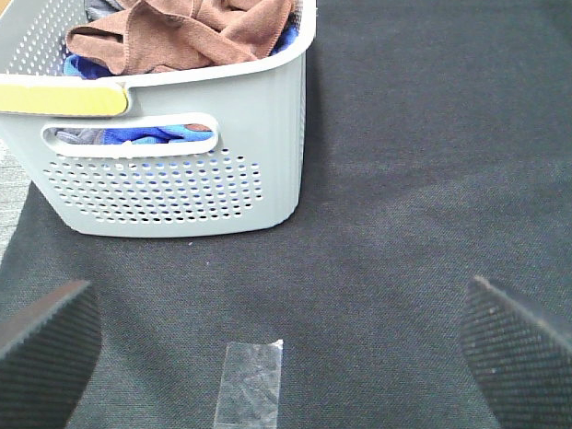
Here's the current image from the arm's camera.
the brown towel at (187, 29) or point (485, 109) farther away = point (485, 109)
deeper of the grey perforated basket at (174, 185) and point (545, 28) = point (545, 28)
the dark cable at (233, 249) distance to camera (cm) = not found
